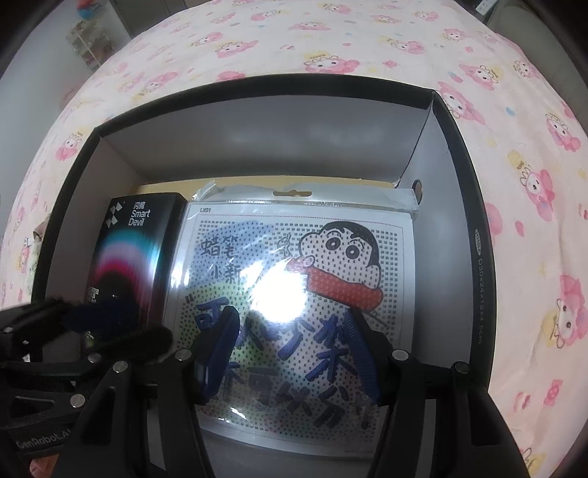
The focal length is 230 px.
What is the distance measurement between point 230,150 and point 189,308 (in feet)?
0.432

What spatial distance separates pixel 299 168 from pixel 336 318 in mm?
128

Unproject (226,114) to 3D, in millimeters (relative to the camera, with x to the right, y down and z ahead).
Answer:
(-49, -101, 140)

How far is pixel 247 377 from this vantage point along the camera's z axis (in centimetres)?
12.8

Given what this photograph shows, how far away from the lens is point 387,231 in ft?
0.473

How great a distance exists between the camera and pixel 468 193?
0.273ft

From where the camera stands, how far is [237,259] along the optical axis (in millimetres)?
152

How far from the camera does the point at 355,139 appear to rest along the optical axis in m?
0.150

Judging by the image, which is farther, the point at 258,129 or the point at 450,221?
the point at 258,129

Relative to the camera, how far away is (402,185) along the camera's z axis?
0.176m

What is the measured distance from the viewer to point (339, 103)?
0.402 ft

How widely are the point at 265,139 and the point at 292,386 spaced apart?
0.583 feet

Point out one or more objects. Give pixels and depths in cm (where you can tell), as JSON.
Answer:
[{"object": "black cardboard box", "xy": [456, 154], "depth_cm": 9.1}, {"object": "small shelf", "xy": [88, 40]}, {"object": "plastic-wrapped cartoon bead kit", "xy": [294, 265], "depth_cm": 14.4}, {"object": "bed sheet", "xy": [330, 44]}]

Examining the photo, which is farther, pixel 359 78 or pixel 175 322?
pixel 175 322

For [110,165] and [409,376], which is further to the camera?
[110,165]

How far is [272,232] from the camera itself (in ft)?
0.505

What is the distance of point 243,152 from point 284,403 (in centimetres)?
19.2

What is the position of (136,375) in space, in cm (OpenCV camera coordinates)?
(-5.9, 4.7, 6.1)
